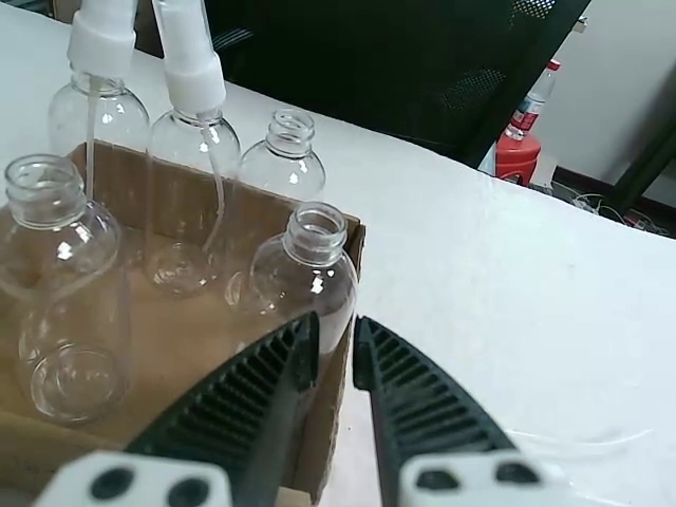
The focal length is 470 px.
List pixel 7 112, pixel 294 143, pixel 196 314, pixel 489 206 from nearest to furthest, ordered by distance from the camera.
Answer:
1. pixel 294 143
2. pixel 196 314
3. pixel 7 112
4. pixel 489 206

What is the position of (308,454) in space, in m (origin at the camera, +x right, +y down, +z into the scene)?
(-0.015, 0.077, 0.184)

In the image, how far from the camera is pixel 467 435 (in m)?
0.088

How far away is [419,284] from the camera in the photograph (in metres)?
0.313

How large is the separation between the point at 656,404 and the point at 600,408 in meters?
0.046

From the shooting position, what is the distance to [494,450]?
0.275ft

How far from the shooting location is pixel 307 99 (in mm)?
610

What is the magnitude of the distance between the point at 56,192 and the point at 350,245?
153 mm

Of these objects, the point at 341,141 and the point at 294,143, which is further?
the point at 341,141

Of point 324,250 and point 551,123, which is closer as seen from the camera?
point 324,250

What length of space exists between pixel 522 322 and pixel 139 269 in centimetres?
23.5

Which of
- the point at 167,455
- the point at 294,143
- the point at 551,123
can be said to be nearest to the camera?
the point at 167,455

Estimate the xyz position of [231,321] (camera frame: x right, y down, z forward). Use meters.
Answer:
(-0.060, 0.035, 0.248)

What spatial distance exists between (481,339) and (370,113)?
0.401m

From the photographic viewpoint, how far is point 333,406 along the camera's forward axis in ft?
0.569

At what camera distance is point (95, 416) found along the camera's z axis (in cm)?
19.1

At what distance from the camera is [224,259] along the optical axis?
25.4 cm

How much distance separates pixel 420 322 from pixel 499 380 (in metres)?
0.054

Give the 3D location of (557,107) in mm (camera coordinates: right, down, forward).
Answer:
(905, -635, 2066)

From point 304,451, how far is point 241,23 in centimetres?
51.7

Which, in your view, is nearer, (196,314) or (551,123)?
(196,314)

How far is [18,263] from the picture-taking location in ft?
0.442

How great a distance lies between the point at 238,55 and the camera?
585 mm
